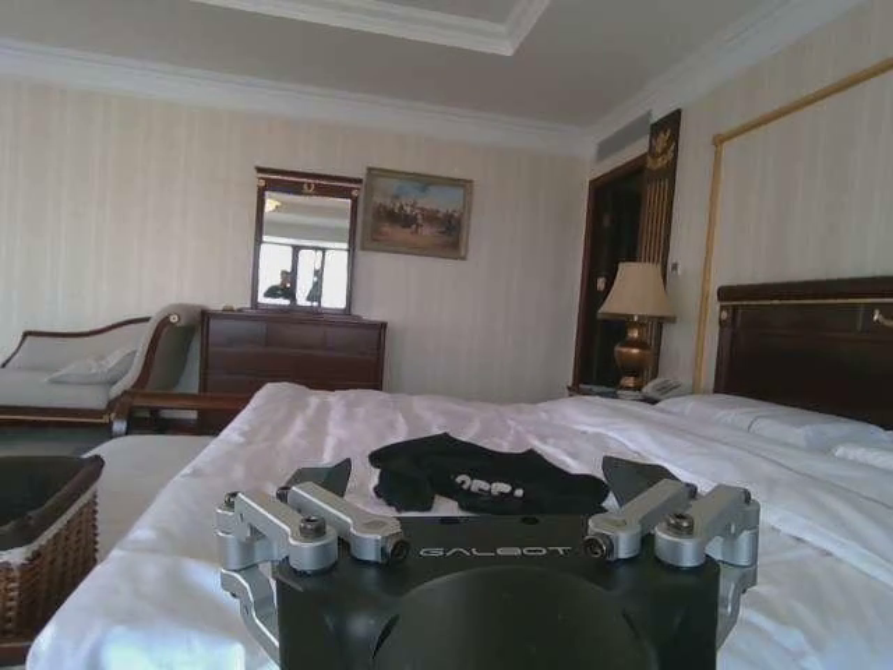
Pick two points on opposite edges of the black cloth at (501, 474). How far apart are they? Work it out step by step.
Real size ≈ 38.7 cm
Edges: (379, 470), (595, 478)
Apparent size = sqrt((595 - 379)^2 + (478 - 470)^2) = 216 px
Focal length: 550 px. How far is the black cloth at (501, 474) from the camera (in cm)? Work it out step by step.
Distance = focal length * real size / apparent size = 550 * 38.7 / 216 = 98.5 cm
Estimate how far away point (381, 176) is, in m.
3.94
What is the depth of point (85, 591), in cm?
52.7
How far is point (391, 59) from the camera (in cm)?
329.1
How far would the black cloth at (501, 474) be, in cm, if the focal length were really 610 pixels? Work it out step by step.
Distance = focal length * real size / apparent size = 610 * 38.7 / 216 = 109.3 cm
